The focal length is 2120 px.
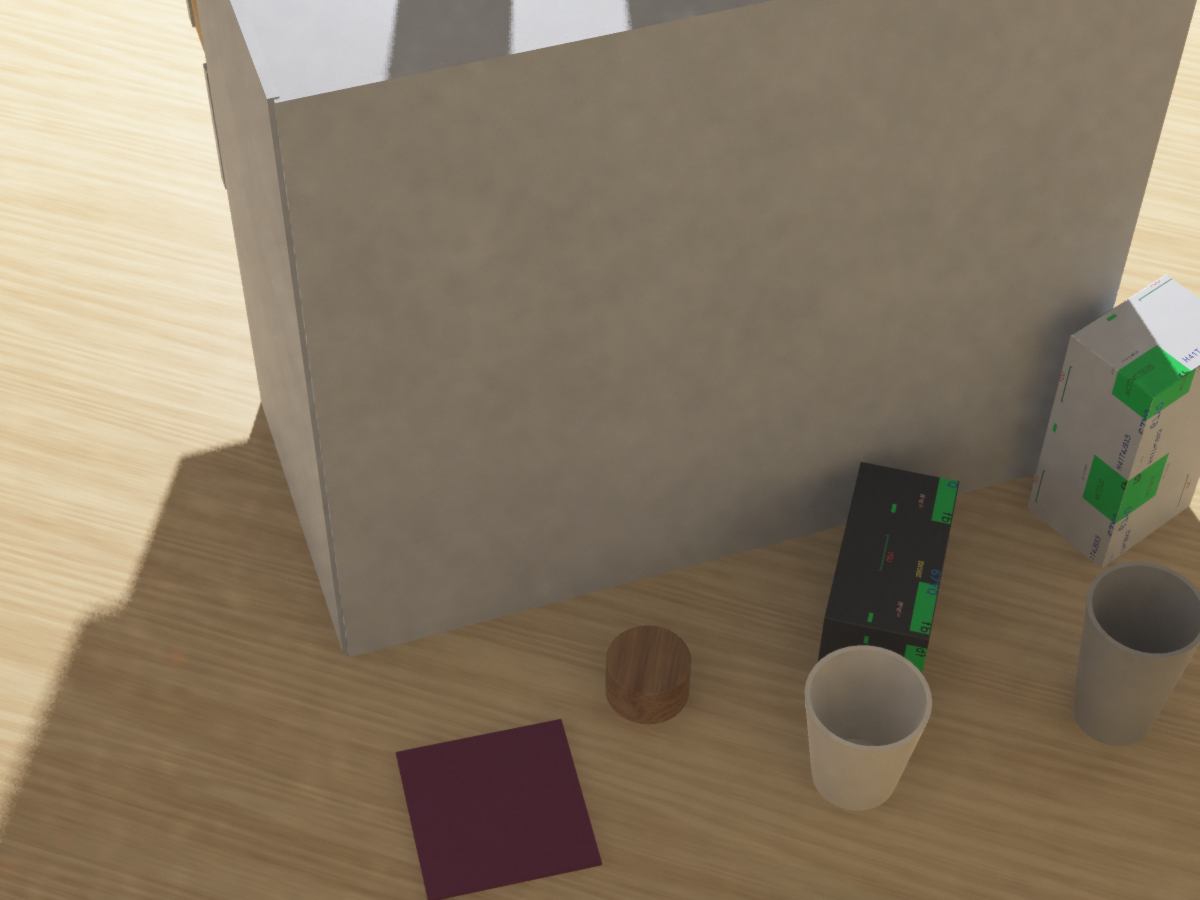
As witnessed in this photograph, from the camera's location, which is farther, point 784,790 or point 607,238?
point 784,790

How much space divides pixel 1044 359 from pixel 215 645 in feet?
1.795

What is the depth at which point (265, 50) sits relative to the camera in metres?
1.007

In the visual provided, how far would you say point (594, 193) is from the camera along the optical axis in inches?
42.96

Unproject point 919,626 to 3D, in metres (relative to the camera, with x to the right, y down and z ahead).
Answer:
(0.188, 0.104, 1.245)

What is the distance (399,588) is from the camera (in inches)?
50.25

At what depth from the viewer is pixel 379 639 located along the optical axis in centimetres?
130.7

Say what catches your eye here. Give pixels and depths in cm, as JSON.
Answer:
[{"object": "cylinder", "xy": [648, 674], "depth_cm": 126.4}, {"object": "box", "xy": [1124, 424], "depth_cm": 127.3}]

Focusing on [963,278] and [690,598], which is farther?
[690,598]

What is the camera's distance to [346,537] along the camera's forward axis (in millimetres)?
1225

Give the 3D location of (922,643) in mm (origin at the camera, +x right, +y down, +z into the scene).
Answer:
(189, 114, 1243)

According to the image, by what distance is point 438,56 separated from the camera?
1.005 meters

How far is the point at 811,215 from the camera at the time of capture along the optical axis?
1158 millimetres

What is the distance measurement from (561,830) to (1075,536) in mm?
394

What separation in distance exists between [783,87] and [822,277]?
0.150 meters

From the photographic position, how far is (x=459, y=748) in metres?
1.263

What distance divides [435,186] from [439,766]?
1.239 ft

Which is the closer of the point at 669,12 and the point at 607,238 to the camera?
the point at 669,12
